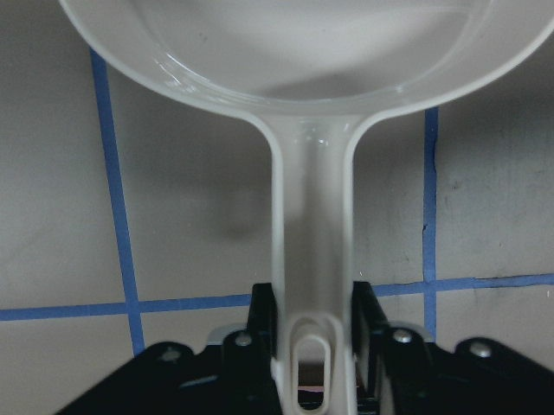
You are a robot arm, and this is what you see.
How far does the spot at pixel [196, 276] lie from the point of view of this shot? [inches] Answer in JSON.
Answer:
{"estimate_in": 12.5}
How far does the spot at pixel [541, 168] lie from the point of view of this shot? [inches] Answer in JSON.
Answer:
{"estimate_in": 12.4}
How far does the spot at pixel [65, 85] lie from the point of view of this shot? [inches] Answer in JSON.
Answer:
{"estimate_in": 11.3}
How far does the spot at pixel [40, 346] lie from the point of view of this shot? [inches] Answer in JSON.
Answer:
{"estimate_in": 12.8}
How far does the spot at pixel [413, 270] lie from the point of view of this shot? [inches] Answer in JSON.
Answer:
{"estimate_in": 12.8}
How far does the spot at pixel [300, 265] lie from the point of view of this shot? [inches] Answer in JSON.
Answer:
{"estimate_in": 5.9}
